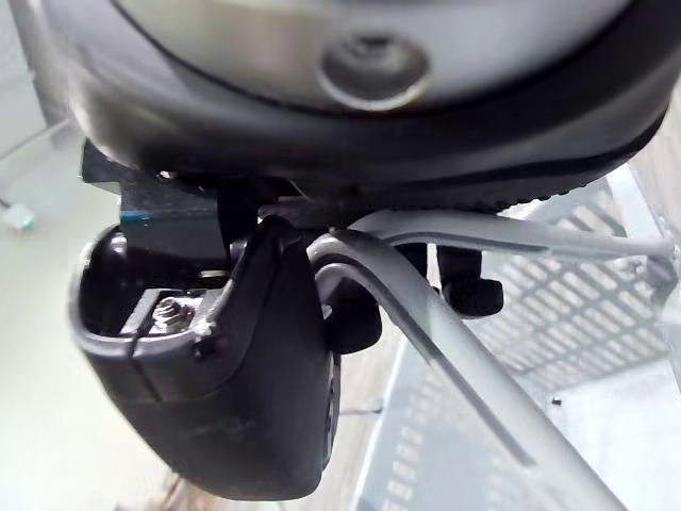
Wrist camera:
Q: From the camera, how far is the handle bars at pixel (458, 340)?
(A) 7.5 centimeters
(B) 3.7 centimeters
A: A
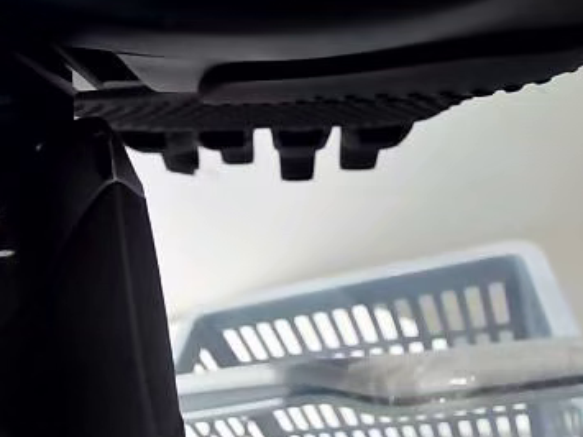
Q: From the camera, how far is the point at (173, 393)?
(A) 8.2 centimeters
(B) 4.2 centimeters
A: A
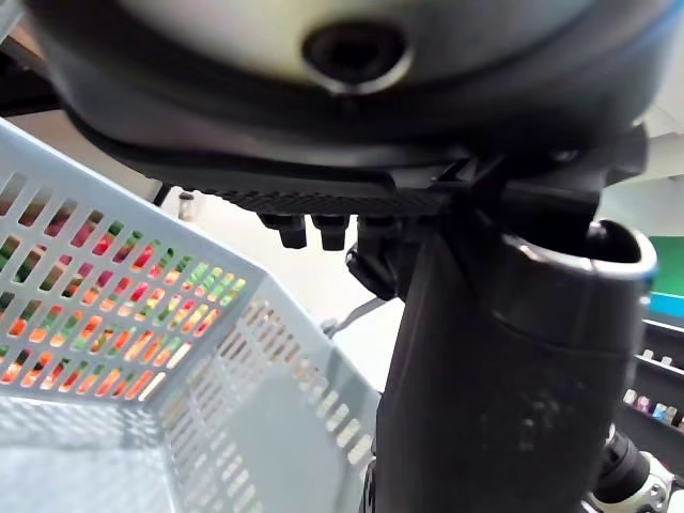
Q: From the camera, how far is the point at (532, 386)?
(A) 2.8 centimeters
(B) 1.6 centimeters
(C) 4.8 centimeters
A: C
